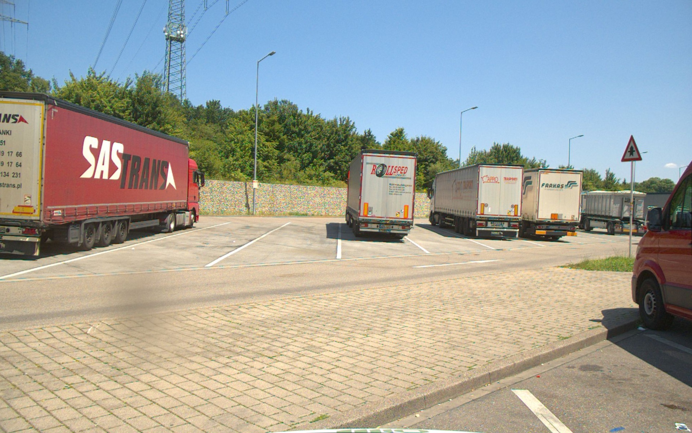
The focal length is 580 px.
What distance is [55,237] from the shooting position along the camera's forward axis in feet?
53.2

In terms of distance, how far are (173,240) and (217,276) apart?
10.3 meters

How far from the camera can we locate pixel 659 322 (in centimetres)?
797

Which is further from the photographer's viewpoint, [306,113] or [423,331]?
[306,113]

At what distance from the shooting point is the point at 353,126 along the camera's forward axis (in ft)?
205

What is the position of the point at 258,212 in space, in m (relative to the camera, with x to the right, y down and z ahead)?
(-7.81, -0.01, 48.58)

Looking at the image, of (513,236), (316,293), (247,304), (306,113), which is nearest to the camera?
(247,304)

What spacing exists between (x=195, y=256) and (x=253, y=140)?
35110 mm

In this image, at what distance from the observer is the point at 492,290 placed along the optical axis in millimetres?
10541

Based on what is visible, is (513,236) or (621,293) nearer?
(621,293)

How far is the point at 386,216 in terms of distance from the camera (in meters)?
26.7

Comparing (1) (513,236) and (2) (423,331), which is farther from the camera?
(1) (513,236)

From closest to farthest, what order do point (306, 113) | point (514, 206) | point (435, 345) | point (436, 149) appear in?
point (435, 345) → point (514, 206) → point (306, 113) → point (436, 149)

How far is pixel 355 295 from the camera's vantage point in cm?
946

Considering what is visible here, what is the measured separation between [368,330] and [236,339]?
1.60 meters

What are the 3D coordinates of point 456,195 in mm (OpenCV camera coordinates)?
(6792, -1110, 37778)

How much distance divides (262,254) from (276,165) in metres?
35.4

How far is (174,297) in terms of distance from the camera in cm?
976

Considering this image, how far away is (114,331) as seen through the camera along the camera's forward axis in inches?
256

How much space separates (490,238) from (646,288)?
82.2 ft

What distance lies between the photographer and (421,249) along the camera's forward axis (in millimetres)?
23736

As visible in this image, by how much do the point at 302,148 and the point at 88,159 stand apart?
40119 mm

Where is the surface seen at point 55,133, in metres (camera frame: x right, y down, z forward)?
(-7.64, -1.96, 15.02)
